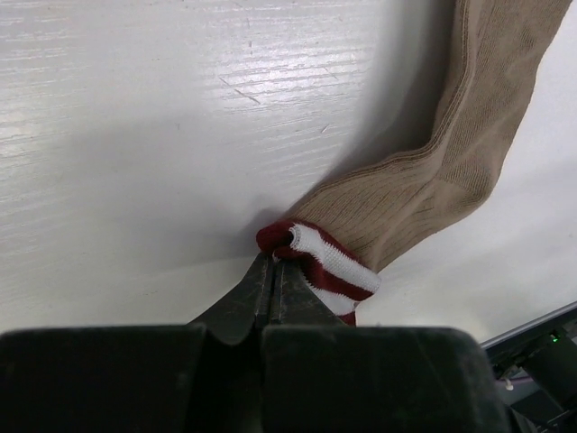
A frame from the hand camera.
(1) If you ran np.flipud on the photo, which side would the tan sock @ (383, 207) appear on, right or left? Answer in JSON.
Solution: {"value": "right"}
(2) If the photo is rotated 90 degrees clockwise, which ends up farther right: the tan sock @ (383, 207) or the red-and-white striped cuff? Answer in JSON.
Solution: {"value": "the tan sock"}
